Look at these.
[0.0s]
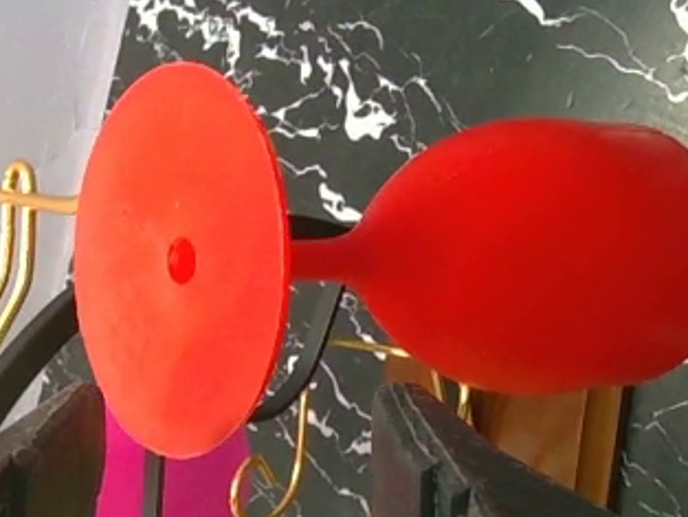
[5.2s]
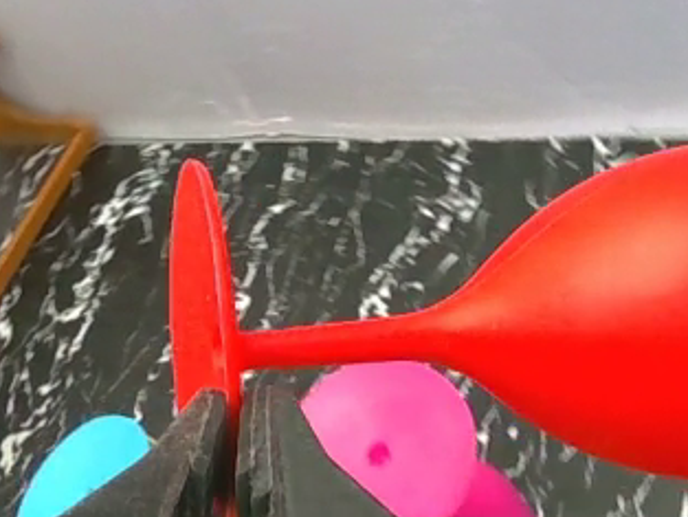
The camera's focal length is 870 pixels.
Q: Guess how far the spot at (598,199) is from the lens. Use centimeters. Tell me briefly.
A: Its depth is about 20 cm.
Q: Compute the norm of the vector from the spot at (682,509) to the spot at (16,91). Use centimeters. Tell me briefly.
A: About 78 cm.
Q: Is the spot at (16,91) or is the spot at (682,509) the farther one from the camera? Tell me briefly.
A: I'd go with the spot at (16,91).
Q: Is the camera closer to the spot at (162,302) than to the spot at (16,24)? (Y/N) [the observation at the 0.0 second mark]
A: Y
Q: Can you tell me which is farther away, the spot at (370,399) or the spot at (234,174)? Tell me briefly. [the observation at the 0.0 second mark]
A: The spot at (370,399), by depth.
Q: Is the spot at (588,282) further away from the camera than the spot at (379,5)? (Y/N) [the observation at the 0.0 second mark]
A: N
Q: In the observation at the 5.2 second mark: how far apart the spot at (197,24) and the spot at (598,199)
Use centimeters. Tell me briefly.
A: About 64 cm apart.
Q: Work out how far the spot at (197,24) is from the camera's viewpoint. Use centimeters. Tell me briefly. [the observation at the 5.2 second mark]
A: I'd say 77 cm.
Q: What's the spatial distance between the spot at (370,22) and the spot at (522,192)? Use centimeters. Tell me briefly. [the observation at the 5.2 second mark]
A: My estimate is 18 cm.
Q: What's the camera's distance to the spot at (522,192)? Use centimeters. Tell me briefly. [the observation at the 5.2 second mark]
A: Approximately 71 cm.
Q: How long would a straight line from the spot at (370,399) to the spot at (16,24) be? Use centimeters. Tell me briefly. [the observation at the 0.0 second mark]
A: They're about 41 cm apart.
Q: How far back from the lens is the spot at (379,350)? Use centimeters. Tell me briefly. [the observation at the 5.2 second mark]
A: About 18 cm from the camera.
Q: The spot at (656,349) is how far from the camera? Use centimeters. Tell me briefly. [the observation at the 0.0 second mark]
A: Roughly 24 cm from the viewpoint.
